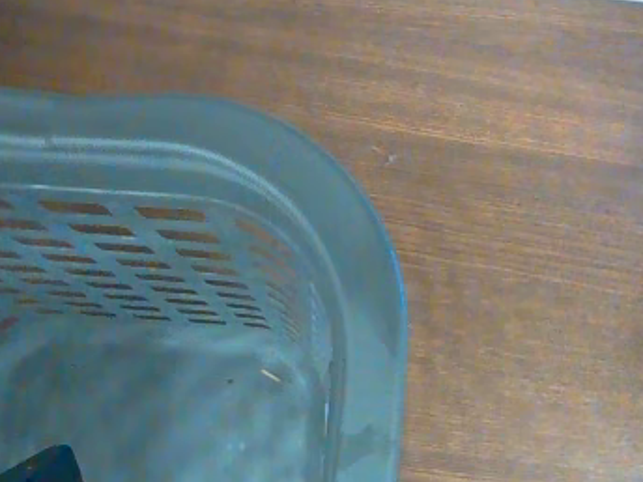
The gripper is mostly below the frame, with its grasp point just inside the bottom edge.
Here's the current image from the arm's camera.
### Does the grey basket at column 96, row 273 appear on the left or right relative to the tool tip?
left

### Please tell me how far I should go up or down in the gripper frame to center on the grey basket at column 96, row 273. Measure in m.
down 0.069 metres

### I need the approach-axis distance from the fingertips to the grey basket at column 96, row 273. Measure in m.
0.205 metres

